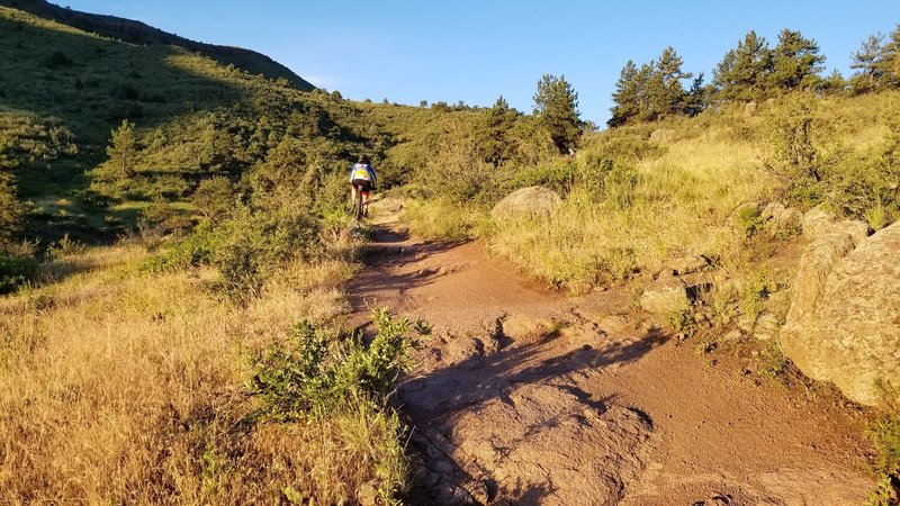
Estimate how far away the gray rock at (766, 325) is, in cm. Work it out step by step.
Edge pixels: (766, 313), (766, 340)
Actual size ≈ 22.1 cm
Size in the image = 340 − 313 = 27 px
Focal length ≈ 490 px
Distance from the camera = focal length × actual size ÷ size in the image = 490 × 22.1 ÷ 27 = 401.1 cm
